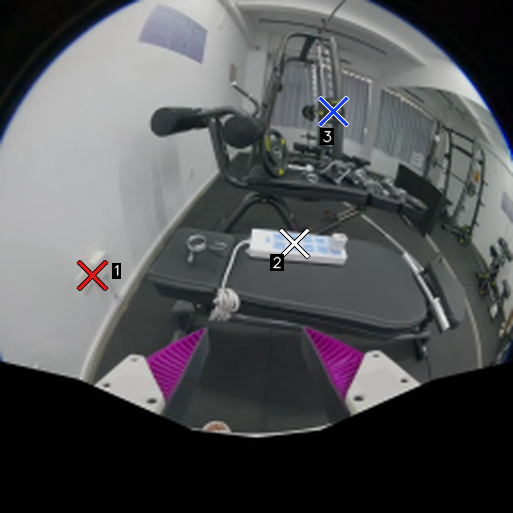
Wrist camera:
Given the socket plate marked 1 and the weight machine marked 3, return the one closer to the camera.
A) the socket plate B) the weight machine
A
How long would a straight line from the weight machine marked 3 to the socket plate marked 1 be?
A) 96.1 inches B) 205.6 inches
A
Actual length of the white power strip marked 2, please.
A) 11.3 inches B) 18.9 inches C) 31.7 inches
A
